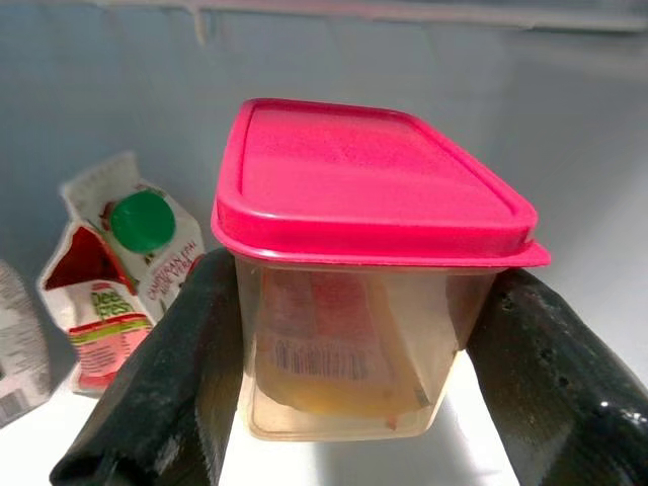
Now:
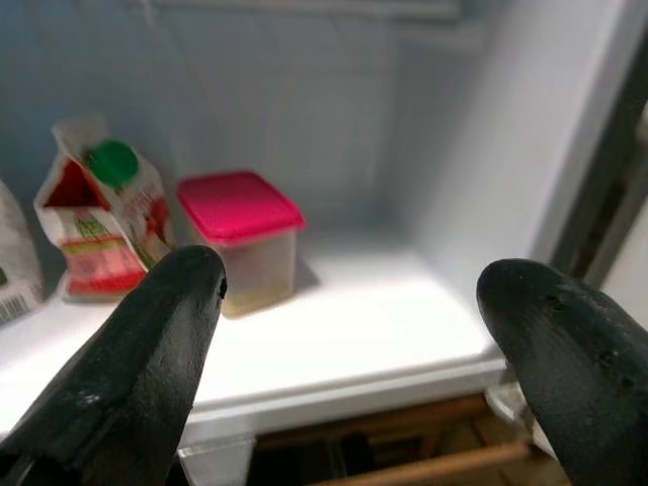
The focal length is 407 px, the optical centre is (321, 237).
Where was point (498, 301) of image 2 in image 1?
on the gripper
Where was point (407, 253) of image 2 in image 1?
hidden
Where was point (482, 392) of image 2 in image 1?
out of view
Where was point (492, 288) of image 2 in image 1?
on the gripper
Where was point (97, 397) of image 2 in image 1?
on the gripper
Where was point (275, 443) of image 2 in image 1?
out of view
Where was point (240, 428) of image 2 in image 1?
out of view
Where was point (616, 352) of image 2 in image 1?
on the gripper
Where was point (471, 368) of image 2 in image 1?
out of view
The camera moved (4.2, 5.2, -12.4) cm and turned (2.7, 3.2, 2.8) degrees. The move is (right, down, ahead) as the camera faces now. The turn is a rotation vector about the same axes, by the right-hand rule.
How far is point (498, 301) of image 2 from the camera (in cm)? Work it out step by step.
Same point in image 1: it moves with the camera, so can't triangulate
Estimated depth ≈ 9.3 cm
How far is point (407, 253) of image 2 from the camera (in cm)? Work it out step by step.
Same point in image 1: hidden, so can't triangulate
Estimated depth ≈ 37.6 cm
